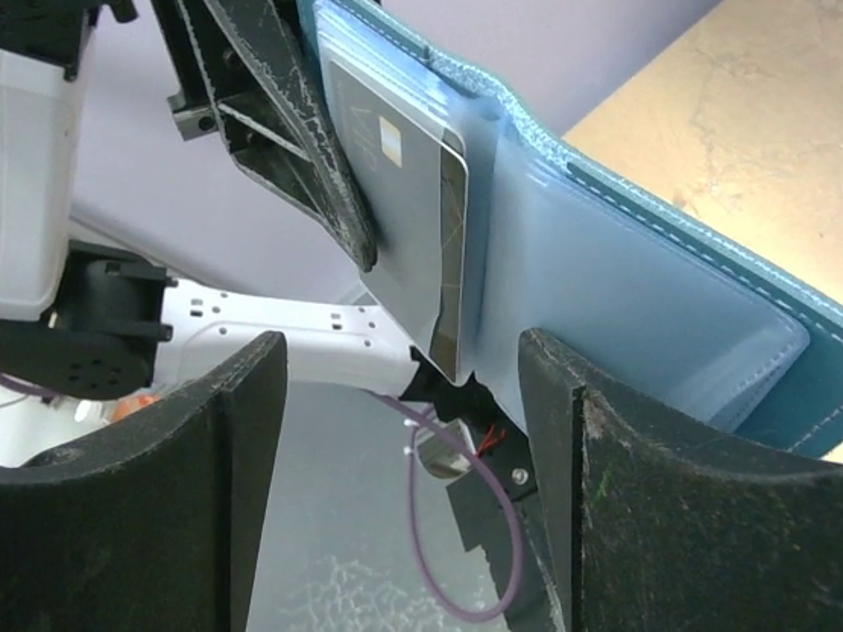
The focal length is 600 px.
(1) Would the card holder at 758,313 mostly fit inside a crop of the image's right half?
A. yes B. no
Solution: A
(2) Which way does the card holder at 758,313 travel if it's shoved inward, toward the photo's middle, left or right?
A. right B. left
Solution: B
